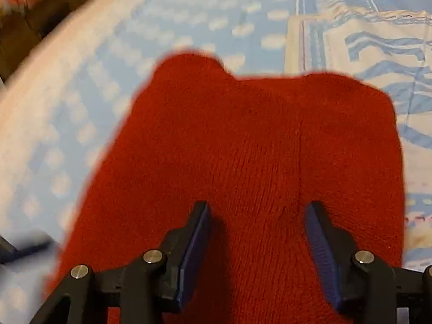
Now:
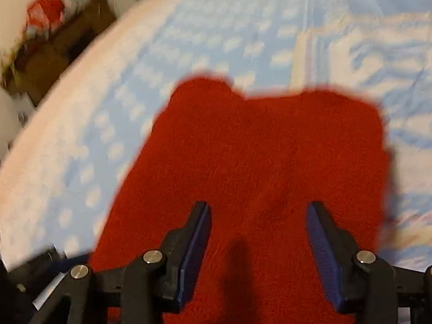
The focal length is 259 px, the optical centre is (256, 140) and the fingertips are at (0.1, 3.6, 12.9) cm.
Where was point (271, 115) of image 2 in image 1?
[271, 98]
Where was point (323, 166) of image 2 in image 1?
[331, 159]
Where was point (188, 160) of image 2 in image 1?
[177, 146]
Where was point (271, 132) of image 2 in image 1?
[272, 117]
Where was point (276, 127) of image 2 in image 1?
[277, 112]
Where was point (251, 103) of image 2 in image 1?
[248, 84]
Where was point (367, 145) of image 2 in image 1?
[380, 138]
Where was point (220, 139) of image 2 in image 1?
[214, 123]
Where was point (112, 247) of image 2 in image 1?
[86, 241]
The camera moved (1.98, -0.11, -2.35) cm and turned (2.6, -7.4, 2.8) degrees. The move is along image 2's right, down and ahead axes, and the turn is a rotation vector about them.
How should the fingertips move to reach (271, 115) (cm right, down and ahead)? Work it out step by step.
Same point in image 1: (271, 98)
Lens distortion: small
Without the rotation = (271, 98) rotated by (-2.6, 7.4, -2.8) degrees = (303, 108)
Parallax in x = 303 − 271 = 32 px
Pixels from centre = 303 − 256 = 47 px
Depth = (focal length × move right − pixels from centre × move ahead) / parallax = (259 × 1.98 − 47 × (-2.35)) / 32 = (512.82 − (-110.45)) / 32 = 623.27 / 32 = 19.5 cm
Right of the camera = (x − centre x) × depth / focal length = (271 − 256) × 19.5 / 259 = 1.1 cm
Down from the camera = (y − centre y) × depth / focal length = (115 − 140) × 19.5 / 259 = -1.9 cm
From the fingertips = (right, down, depth) − fingertips = (1.1, -1.9, 19.5) − (0.1, 3.6, 12.9) = (1.0, -5.5, 6.6) cm
Is that point where the fingertips would close? no
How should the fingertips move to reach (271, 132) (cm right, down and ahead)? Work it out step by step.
Same point in image 1: (272, 117)
Lens distortion: small
Without the rotation = (272, 117) rotated by (-2.6, 7.4, -2.8) degrees = (305, 127)
Parallax in x = 305 − 271 = 34 px
Pixels from centre = 305 − 256 = 49 px
Depth = (focal length × move right − pixels from centre × move ahead) / parallax = (259 × 1.98 − 49 × (-2.35)) / 34 = (512.82 − (-115.15)) / 34 = 627.97 / 34 = 18.5 cm
Right of the camera = (x − centre x) × depth / focal length = (271 − 256) × 18.5 / 259 = 1.1 cm
Down from the camera = (y − centre y) × depth / focal length = (132 − 140) × 18.5 / 259 = -0.6 cm
From the fingertips = (right, down, depth) − fingertips = (1.1, -0.6, 18.5) − (0.1, 3.6, 12.9) = (1.0, -4.2, 5.6) cm
Is that point where the fingertips would close? no
